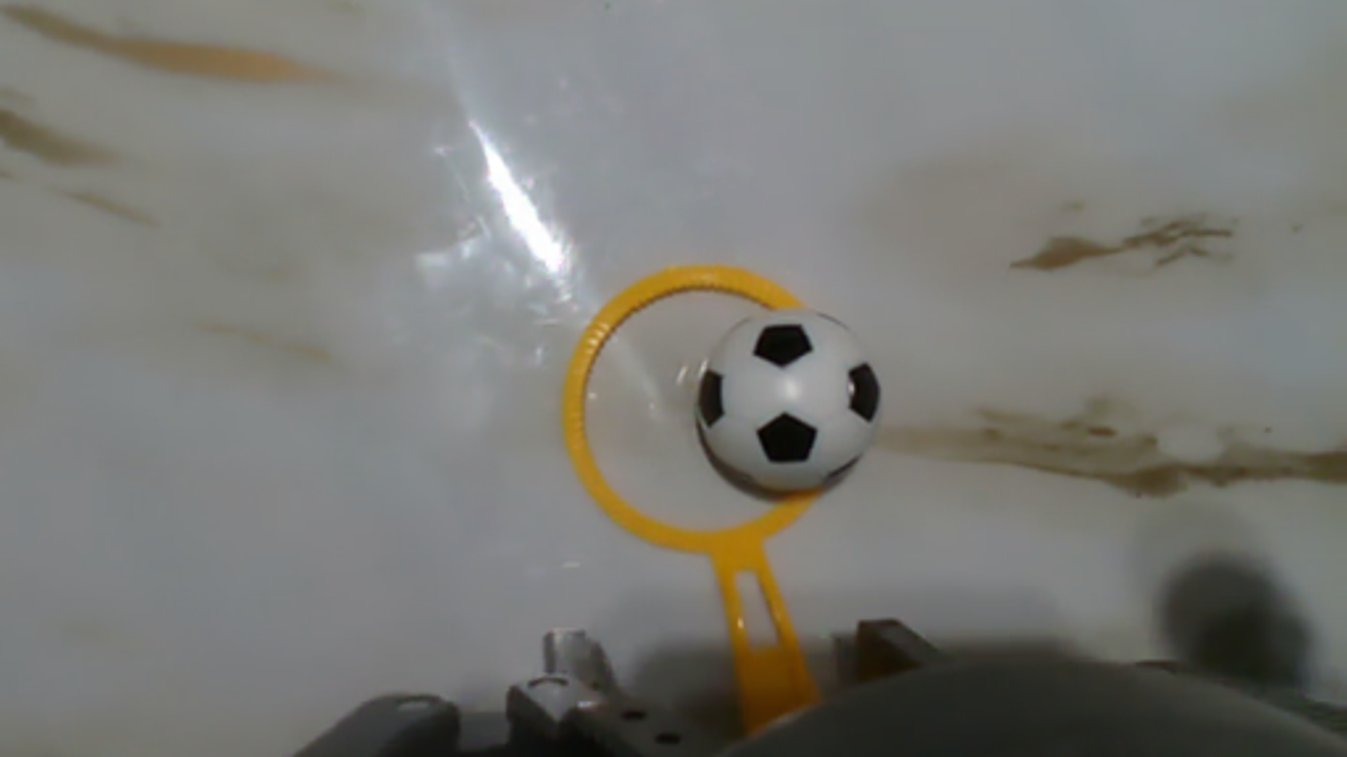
Q1. How much jaw opening does the ball require (cm)? Digits only.
A1. 3.3

